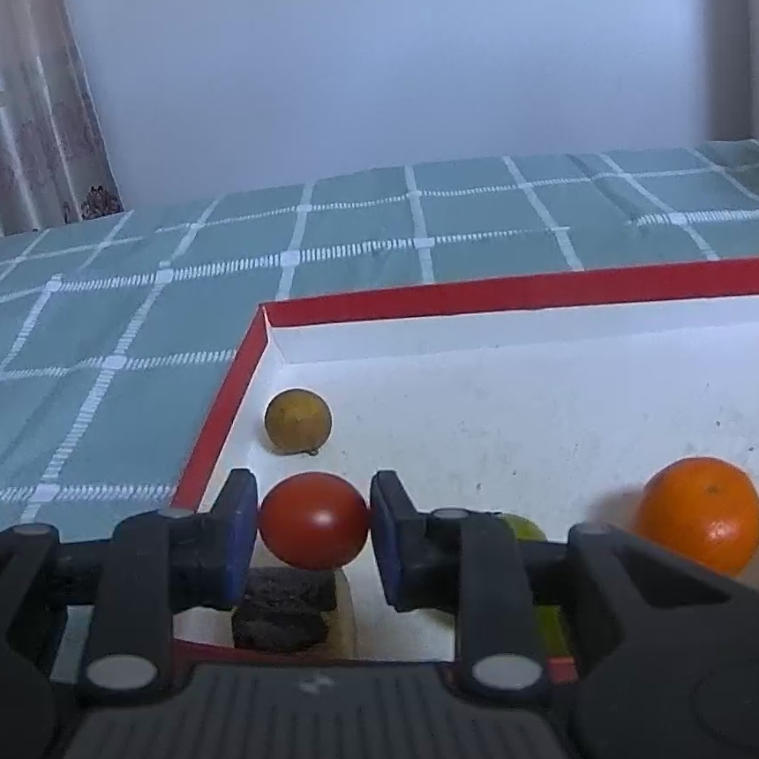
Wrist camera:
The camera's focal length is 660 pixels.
### Measuring x from the photo's centre, increasing to the left, is the orange @ 698,508's horizontal error positive or negative?
A. positive
B. negative
B

### To crop the small red tomato @ 316,513 out of this picture while leaving the orange @ 698,508 in, which edge, right or left, should the crop come from?
A. left
B. right
A

### Making a collage where they overlap and the real depth order is kept, which of the small red tomato @ 316,513 or the small brown fruit @ 296,417 goes behind?
A. the small red tomato
B. the small brown fruit
B

